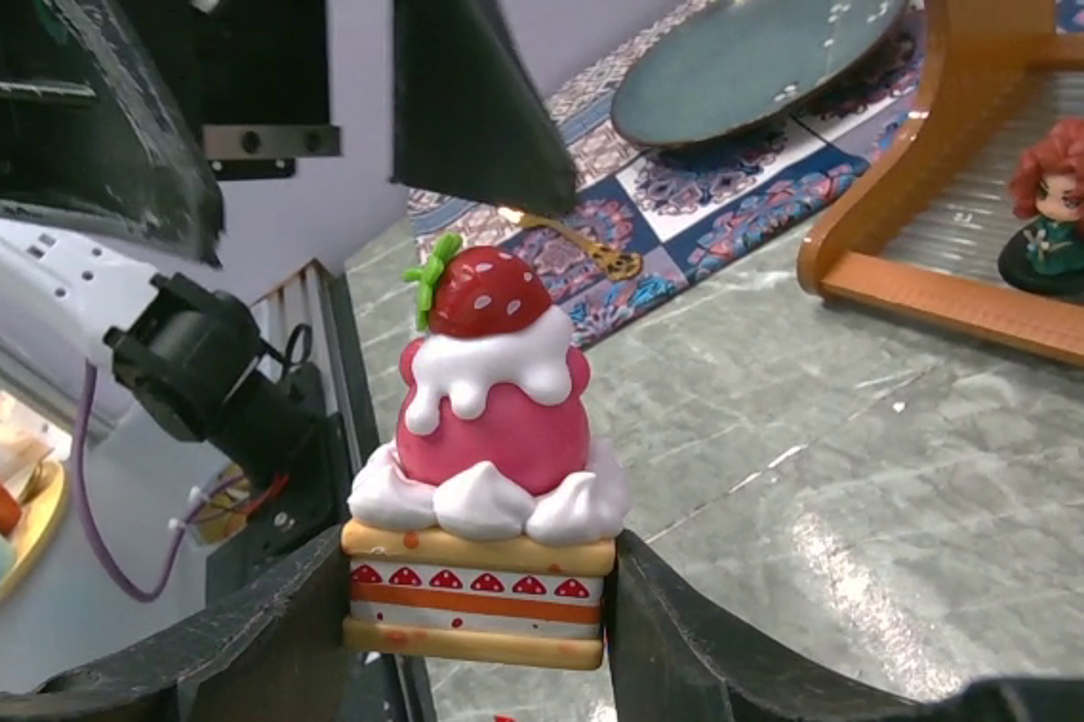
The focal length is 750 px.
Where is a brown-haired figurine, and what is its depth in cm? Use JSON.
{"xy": [1050, 260], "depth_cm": 29.2}
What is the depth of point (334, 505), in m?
0.50
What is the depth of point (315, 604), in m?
0.11
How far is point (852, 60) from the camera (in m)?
0.47
